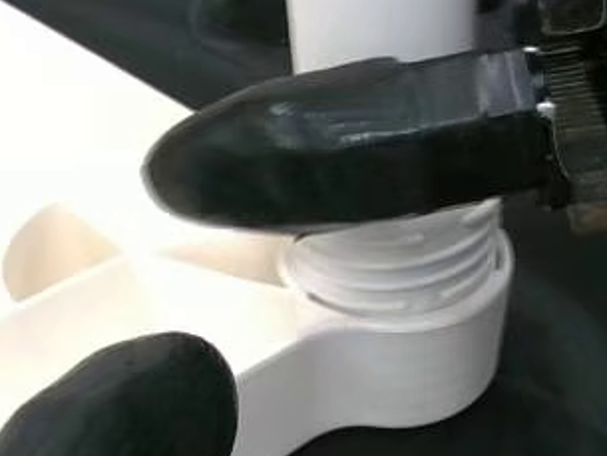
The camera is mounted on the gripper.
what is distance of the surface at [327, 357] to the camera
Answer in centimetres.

Around 18.5 cm.

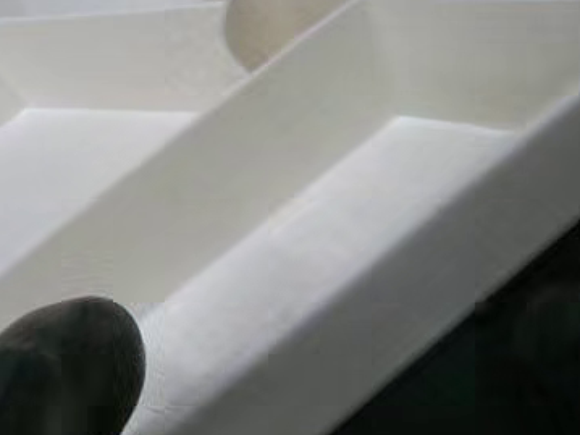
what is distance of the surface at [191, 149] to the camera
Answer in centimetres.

Around 12.2 cm.

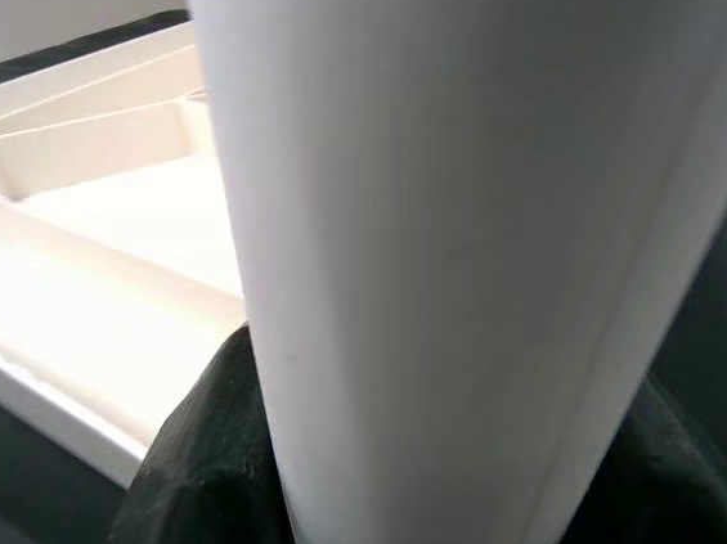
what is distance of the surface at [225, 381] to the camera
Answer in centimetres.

Around 6.6 cm.

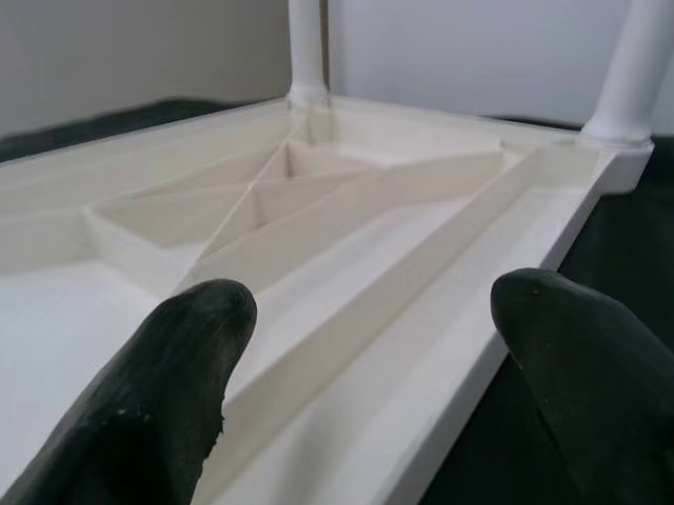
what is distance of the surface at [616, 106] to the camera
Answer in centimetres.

Around 31.2 cm.

